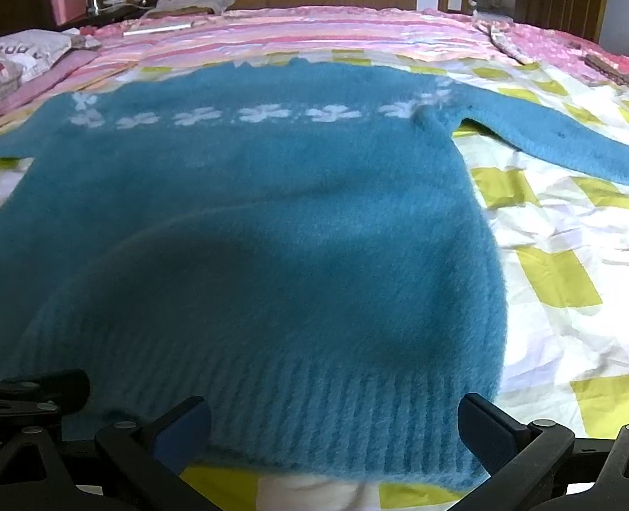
The camera sees the spot at [245, 119] at a depth of four hundred ten millimetres.
Between the spot at [357, 443] and the spot at [616, 238], the one lying at greater depth is the spot at [616, 238].
Checking the spot at [121, 139] against the spot at [132, 479], the one with less depth is the spot at [132, 479].
In this image, the depth of the spot at [61, 200] is roughly three hundred seventeen millimetres.
The spot at [397, 146] appears at a camera distance of three hundred fifty millimetres.
